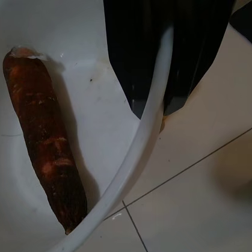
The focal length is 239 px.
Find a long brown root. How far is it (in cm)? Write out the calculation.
Position in the image: (47, 138)
Opposite edges: (26, 145), (66, 133)
Apparent size = √((66 - 26)² + (145 - 133)²) = 42 px
Actual size ≈ 2.2 cm
Distance = focal length × actual size / apparent size = 239 × 2.2 / 42 = 12.5 cm
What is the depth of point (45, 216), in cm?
13.7
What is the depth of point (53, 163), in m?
0.120
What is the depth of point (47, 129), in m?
0.128
